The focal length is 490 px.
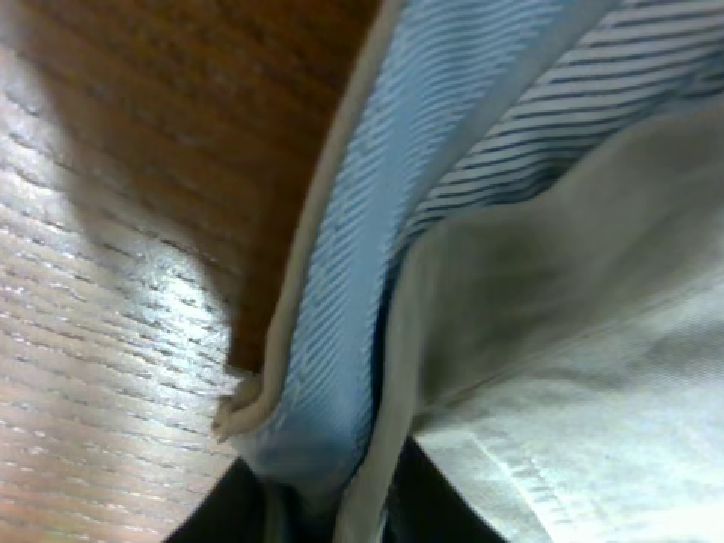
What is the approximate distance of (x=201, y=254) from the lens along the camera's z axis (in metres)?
0.07

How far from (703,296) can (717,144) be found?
30 mm

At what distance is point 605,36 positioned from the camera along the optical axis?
6.0 cm

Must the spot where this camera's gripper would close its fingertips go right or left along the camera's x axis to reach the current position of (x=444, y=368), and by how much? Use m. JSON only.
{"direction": "right", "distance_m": 0.022}

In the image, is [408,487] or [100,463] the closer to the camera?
[408,487]

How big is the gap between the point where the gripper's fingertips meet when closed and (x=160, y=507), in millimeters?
45

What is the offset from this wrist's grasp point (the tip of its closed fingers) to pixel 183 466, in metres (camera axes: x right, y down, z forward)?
(-0.030, 0.006, 0.003)

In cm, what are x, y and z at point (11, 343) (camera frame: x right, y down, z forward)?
(-5.3, 1.1, 7.0)

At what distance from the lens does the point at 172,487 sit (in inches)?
4.01

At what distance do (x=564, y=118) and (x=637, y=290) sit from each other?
36mm

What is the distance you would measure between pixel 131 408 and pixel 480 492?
0.08m

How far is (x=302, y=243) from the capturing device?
62 millimetres

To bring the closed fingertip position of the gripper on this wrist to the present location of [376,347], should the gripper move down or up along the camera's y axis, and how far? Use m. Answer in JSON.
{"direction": "up", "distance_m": 0.022}

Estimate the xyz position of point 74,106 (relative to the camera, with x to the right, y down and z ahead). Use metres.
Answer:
(-0.031, -0.018, 0.051)

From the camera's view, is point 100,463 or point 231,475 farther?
point 100,463

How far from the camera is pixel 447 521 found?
0.06 meters

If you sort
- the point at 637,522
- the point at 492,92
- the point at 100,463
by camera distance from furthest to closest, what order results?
the point at 637,522, the point at 100,463, the point at 492,92

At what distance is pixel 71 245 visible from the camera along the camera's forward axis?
6.2 centimetres

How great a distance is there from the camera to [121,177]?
57 mm

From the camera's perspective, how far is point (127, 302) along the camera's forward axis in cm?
6.9

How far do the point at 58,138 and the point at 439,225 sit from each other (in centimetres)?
5.1

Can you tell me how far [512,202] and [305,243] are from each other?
3.2cm

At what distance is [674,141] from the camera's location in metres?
0.07

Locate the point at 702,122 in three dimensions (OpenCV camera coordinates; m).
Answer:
(0.047, -0.020, 0.070)

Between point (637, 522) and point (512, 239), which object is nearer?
point (512, 239)

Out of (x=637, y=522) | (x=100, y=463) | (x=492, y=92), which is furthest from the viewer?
(x=637, y=522)
